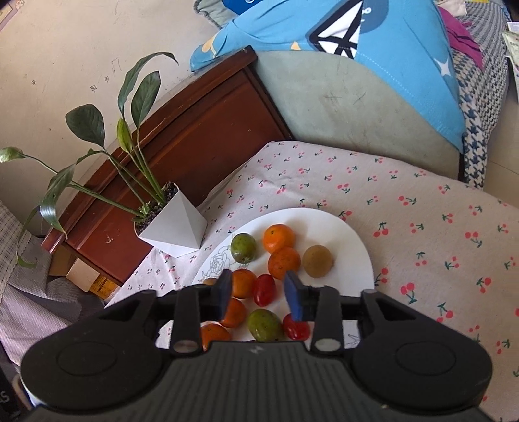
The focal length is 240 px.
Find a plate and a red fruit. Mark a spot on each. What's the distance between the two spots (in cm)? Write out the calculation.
Plate: pixel (350, 240), depth ≈ 20.2 cm
Red fruit: pixel (264, 290), depth ≈ 21.4 cm
Gap across the image ≈ 8.9 cm
Depth gap = 21.4 - 20.2 = 1.2 cm
Distance = sqrt(gap across the image^2 + depth gap^2) = sqrt(8.9^2 + 1.2^2) = 9.0 cm
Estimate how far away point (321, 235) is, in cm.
23.0
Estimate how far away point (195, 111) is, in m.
0.355
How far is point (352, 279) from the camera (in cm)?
18.2
